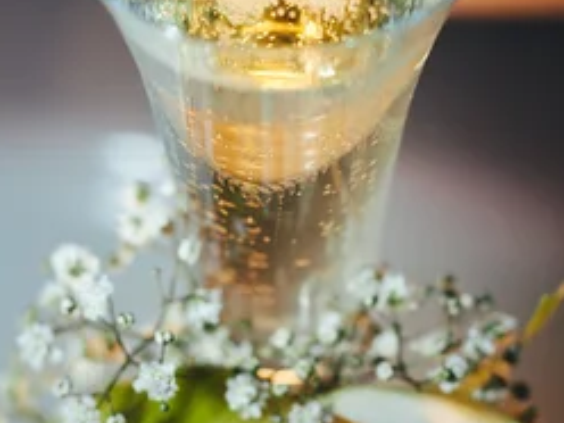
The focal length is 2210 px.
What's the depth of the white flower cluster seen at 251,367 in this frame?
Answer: Approximately 14.7 inches
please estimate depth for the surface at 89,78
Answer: Approximately 19.8 inches
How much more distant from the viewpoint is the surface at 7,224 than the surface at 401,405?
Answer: Approximately 4.0 inches
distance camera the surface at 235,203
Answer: Approximately 15.1 inches
